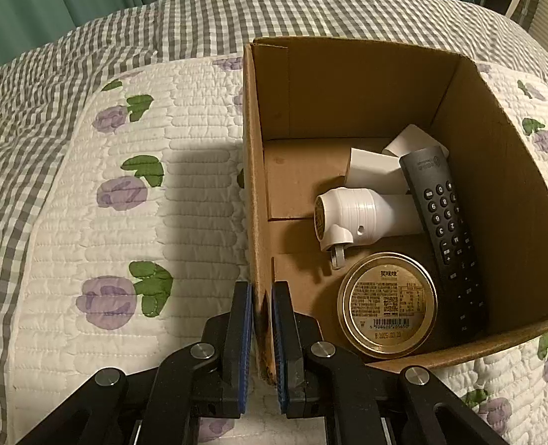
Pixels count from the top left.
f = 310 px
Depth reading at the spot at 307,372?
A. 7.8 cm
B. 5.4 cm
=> A.
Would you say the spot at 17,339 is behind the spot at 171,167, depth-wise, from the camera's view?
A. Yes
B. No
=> B.
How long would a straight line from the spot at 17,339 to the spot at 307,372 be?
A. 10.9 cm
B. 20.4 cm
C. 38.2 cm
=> B.
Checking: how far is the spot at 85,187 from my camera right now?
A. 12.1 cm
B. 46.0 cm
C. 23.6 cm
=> C.
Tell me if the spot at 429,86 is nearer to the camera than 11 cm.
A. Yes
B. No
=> B.
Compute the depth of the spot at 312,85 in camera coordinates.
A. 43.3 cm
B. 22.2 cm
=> B.
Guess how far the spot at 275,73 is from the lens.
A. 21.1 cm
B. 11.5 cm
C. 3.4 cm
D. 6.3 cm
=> A.
